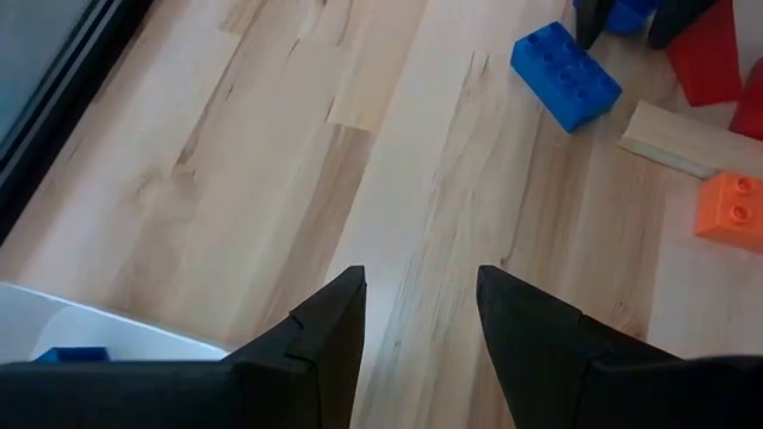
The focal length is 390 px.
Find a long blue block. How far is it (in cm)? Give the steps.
Location: (578, 91)
Endpoints: (530, 33), (598, 115)
Span in pixels = √((598 - 530)² + (115 - 33)²) = 107 px
Real span ≈ 6.6 cm
Depth = focal length · real span / span in pixels = 390 · 6.6 / 107 = 24.1 cm
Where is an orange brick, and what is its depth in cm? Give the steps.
Location: (730, 210)
Endpoints: (728, 244), (737, 174)
Span in pixels = √((737 - 728)² + (244 - 174)²) = 71 px
Real span ≈ 3.7 cm
Depth = focal length · real span / span in pixels = 390 · 3.7 / 71 = 20.3 cm
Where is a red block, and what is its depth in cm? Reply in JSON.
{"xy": [703, 51], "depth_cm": 23.1}
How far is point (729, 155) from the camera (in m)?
0.208
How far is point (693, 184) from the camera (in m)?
0.221
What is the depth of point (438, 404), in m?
0.201
